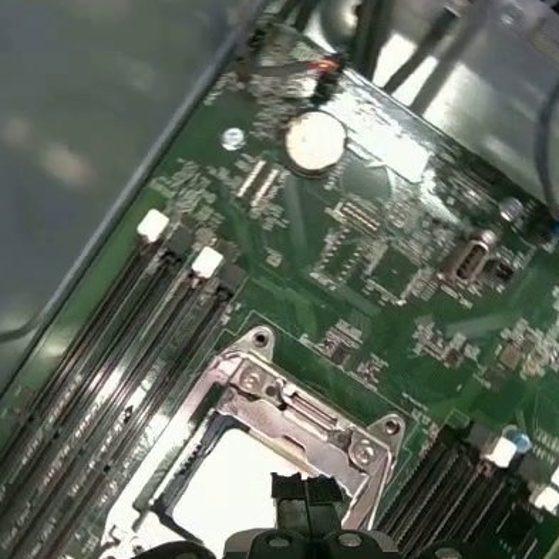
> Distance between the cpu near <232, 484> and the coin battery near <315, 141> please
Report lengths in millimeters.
The distance separating the cpu near <232, 484> and the coin battery near <315, 141> is roughly 119 millimetres.
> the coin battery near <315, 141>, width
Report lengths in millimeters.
The span of the coin battery near <315, 141> from edge to edge is 20 millimetres.
